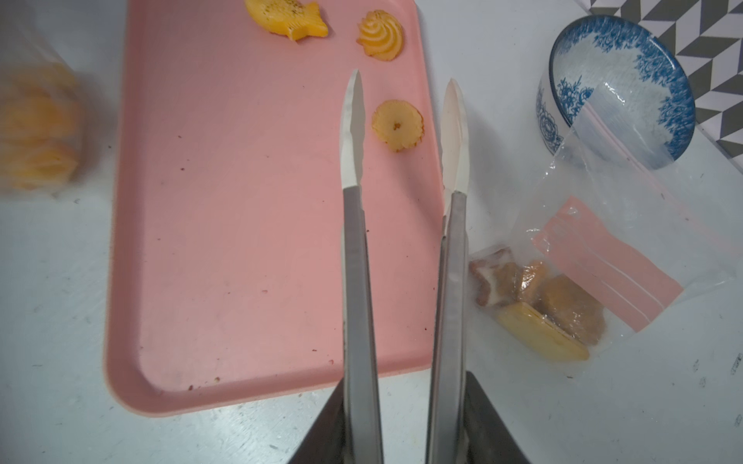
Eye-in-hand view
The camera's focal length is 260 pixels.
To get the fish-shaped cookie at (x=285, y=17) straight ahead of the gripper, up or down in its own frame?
To aim directly at the fish-shaped cookie at (x=285, y=17), the end effector must shift, in its own frame, up.
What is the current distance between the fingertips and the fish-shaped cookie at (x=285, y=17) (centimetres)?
26.3 cm in a straight line.
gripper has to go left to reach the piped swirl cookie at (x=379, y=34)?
yes
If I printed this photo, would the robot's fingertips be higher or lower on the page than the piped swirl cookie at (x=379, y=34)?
In the photo, the robot's fingertips appear lower than the piped swirl cookie at (x=379, y=34).
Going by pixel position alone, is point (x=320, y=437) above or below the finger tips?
In the camera image, point (x=320, y=437) is below the finger tips.
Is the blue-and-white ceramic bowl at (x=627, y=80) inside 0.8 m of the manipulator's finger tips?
yes
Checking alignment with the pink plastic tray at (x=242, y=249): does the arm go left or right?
Left, no doubt.
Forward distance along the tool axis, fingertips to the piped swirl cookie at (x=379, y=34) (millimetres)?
211 mm from the fingertips.
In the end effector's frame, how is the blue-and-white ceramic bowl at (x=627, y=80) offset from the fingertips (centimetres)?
Move 22.1 cm right, 10.7 cm up and 22.4 cm forward.
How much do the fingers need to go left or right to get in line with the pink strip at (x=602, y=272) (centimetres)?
It comes to 12.8 cm right.
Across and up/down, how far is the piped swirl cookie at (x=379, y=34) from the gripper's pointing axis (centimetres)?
The alignment correction needed for the piped swirl cookie at (x=379, y=34) in the end effector's frame is 1.1 cm left and 13.7 cm up.
